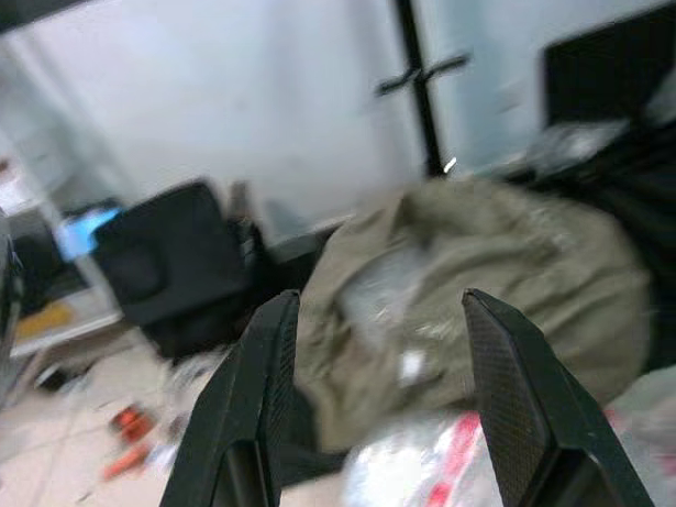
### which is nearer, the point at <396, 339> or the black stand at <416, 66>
The point at <396, 339>.

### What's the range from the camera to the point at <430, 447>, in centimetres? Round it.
71 centimetres.

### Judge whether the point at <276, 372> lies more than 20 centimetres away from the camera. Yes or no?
No.

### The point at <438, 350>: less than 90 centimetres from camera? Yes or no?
Yes.

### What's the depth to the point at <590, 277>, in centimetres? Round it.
71 centimetres.

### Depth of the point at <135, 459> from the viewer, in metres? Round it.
1.13 metres.

